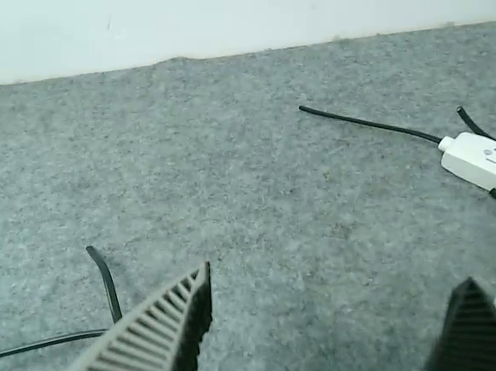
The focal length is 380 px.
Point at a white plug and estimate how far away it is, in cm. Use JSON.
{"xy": [488, 164], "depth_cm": 27.0}
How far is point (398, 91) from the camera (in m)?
0.37
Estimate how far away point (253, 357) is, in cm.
21.9
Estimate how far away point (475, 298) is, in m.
0.10
